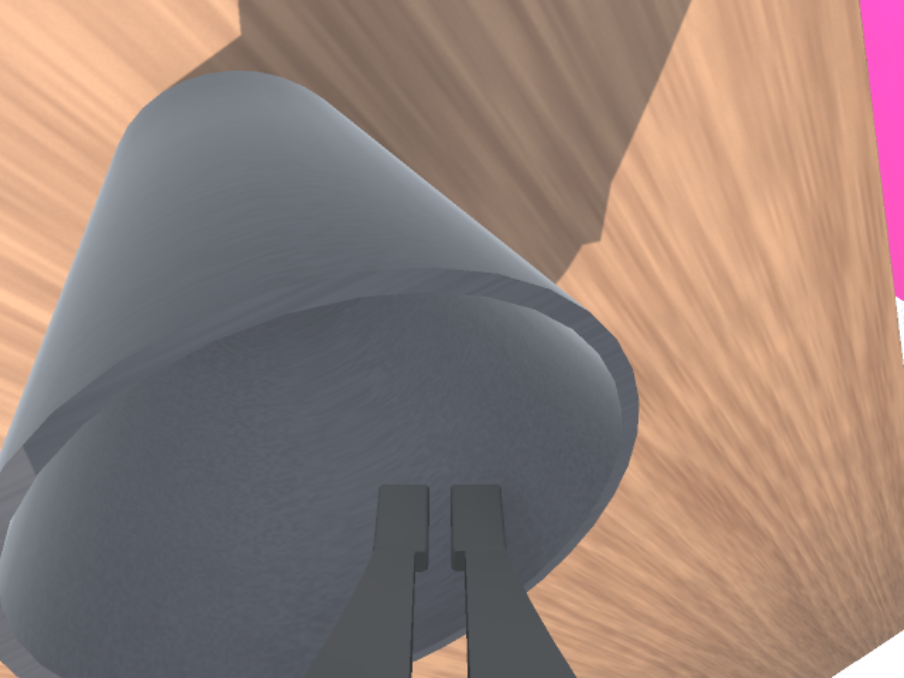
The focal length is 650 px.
Forward distance along the tool axis, fingertips to the cup at (287, 410)? (in mm) Reply in plain English.
Answer: 33 millimetres more.
how far from the surface at (646, 571) are the gripper tips right now
(in mm) Reply in plain English.
Answer: It's 344 millimetres.
Is the surface at (263, 397) less than 100 millimetres from where the fingers end? Return a boolean.
Answer: true
Along the gripper's forward direction, how far do the fingertips have left to the surface at (661, 598)? (in mm) Reply in plain English.
Answer: About 171 millimetres along the axis.
